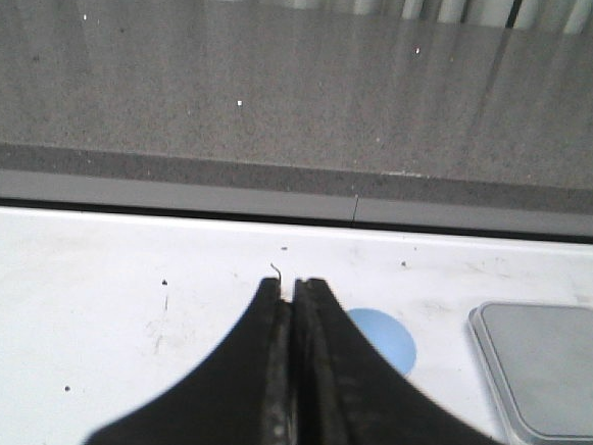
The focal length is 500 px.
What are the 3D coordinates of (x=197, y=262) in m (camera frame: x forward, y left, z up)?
(0.585, 0.115, -0.047)

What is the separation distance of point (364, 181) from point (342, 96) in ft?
0.670

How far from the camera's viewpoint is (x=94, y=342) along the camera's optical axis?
1.612 ft

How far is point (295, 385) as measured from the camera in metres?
0.108

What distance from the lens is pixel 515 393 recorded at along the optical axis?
1.464 feet

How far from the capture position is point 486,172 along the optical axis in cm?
61.1

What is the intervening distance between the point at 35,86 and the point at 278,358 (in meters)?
0.725

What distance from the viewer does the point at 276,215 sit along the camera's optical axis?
0.651 metres

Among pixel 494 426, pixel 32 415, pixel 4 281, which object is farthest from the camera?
pixel 4 281

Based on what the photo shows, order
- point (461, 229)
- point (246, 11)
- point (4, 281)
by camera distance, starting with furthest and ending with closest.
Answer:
point (246, 11)
point (461, 229)
point (4, 281)

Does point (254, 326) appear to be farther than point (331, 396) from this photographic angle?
Yes

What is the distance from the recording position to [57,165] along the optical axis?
594 millimetres

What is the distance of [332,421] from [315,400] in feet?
0.041

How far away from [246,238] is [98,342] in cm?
20.7

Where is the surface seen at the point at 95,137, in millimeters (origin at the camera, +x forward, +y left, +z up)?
(597, 239, 102)

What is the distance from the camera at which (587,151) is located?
679 mm

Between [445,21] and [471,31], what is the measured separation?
0.221 feet

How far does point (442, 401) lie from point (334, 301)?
0.414 meters

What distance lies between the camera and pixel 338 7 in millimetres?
1097

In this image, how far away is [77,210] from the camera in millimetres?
635

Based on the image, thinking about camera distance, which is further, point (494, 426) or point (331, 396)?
point (494, 426)

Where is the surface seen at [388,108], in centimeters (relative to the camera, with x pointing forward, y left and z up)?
(72.8, -13.5, 16.7)

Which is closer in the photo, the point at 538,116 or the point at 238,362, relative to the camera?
the point at 238,362
